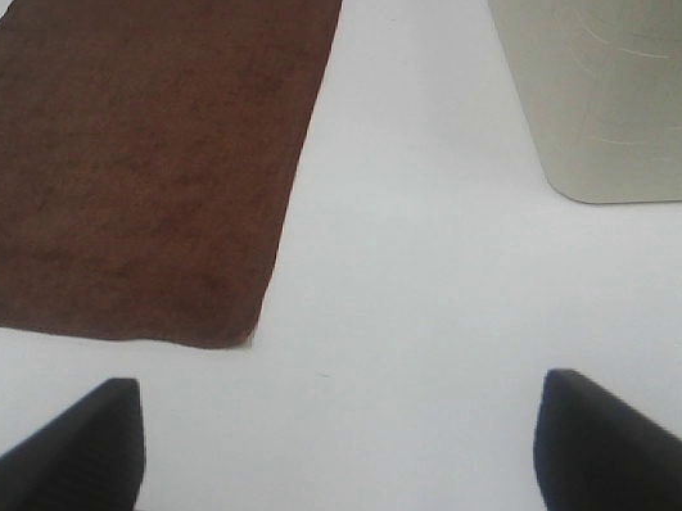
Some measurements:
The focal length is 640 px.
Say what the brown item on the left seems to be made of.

It seems to be made of soft fabric.

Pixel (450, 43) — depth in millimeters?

approximately 599 millimetres

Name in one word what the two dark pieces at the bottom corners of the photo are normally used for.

Gripping

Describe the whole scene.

A plain white surface fills most of the view, with a dark brown cloth lying flat at the upper left. A smooth grey-beige object with a rounded corner is partly visible at the upper right. Two dark gripper fingers show at the bottom corners, and the space between them is empty.

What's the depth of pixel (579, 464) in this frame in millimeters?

approximately 103 millimetres

